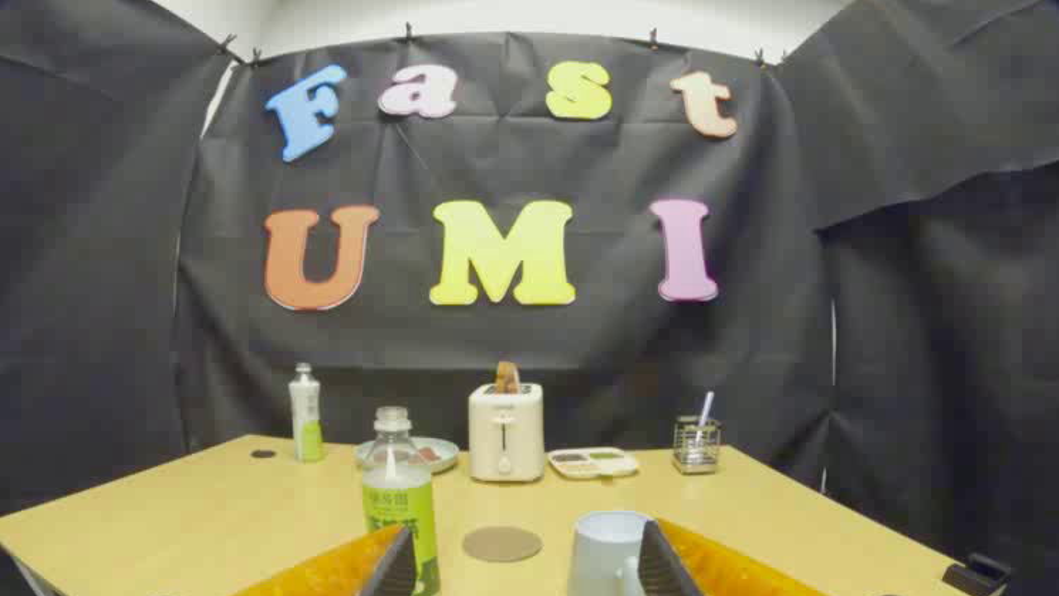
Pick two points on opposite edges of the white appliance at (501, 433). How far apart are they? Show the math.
True size ~ 12.6 cm
Opposite edges: (468, 433), (543, 433)
Apparent size = 543 - 468 = 75 px
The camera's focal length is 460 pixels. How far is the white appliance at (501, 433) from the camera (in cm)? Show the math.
Depth = focal length * true size / apparent size = 460 * 12.6 / 75 = 77.3 cm
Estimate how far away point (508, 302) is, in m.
1.080
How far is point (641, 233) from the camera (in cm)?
108.9
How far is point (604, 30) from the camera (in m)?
1.109
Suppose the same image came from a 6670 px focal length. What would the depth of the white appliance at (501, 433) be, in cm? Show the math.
Depth = focal length * true size / apparent size = 6670 * 12.6 / 75 = 1120.6 cm
